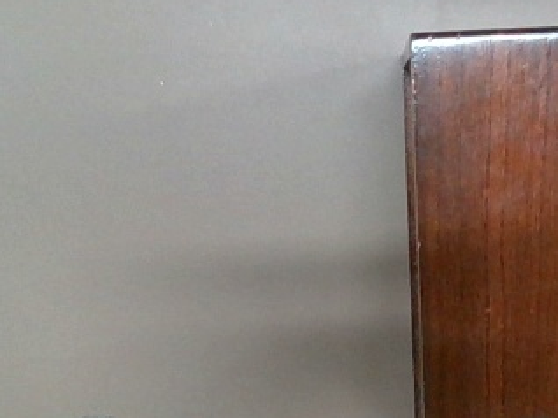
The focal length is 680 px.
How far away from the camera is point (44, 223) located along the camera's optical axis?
0.618 meters

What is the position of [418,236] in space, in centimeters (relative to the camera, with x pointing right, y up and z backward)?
(7.6, -1.5, -36.2)

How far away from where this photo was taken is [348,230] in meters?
0.581

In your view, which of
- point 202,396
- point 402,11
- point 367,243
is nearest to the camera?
point 402,11

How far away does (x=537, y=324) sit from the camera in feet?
1.182

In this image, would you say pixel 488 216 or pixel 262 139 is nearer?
pixel 488 216

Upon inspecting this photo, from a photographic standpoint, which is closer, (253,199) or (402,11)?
(402,11)

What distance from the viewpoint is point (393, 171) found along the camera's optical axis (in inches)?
22.33

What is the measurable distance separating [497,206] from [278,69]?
26.9 cm

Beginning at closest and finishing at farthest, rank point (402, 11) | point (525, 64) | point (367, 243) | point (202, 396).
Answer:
point (525, 64) < point (402, 11) < point (367, 243) < point (202, 396)

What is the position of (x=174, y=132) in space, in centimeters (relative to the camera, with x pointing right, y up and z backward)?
(-8.7, 6.5, -58.8)

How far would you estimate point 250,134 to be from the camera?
58.0cm

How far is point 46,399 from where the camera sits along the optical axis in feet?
2.120

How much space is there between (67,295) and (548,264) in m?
0.430

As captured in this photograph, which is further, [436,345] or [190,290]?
[190,290]

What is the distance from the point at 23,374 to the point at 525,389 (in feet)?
1.513

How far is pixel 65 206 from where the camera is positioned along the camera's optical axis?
2.011 ft

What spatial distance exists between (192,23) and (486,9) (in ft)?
0.798

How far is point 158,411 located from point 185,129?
25.6 cm

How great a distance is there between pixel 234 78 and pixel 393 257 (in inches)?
7.98

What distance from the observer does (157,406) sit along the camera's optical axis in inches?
24.87

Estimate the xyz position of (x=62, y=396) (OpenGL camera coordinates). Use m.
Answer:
(-0.194, -0.168, -0.643)

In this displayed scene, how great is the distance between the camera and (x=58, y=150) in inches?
23.84
